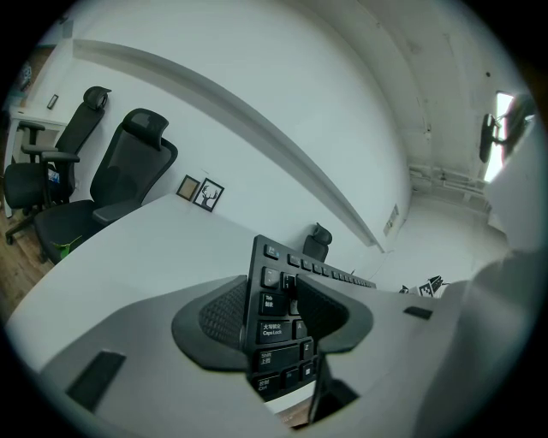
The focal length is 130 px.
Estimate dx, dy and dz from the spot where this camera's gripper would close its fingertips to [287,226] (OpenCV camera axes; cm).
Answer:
(4.2, -2.2, 35.1)

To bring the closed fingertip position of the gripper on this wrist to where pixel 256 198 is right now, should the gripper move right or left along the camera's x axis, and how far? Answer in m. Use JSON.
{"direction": "left", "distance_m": 0.060}

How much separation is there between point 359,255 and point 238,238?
787mm

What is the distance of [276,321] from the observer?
8.3 centimetres

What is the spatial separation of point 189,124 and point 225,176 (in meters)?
0.183

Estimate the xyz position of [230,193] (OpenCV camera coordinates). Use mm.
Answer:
(-124, -70, 363)

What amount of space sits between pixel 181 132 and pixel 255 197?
285mm

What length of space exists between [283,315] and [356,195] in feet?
1.999

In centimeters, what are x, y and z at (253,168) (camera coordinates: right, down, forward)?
(-5.8, -14.8, 36.9)

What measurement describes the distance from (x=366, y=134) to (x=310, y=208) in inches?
19.48

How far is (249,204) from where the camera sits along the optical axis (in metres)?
0.393

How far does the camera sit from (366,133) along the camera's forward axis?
49.8 cm

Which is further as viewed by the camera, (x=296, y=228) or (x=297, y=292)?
(x=296, y=228)

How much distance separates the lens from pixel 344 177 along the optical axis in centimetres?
47.5

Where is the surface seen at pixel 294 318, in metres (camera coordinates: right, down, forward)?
(0.017, 0.084, 0.090)

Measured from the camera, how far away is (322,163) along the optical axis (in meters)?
0.414

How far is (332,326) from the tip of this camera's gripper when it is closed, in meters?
0.060

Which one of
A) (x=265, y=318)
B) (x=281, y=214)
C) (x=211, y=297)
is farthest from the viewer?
(x=281, y=214)

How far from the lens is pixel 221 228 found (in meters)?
0.305

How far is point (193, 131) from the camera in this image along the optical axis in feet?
0.921

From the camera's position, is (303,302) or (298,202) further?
(298,202)

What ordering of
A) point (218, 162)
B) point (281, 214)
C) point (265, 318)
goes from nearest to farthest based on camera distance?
point (265, 318), point (218, 162), point (281, 214)

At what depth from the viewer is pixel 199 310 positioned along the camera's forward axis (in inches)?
1.92

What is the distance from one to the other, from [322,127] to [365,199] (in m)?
0.416

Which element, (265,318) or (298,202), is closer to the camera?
(265,318)

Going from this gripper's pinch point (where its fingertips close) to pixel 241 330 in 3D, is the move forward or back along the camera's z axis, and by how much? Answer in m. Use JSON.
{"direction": "back", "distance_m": 0.037}

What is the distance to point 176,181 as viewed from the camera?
30.1 cm
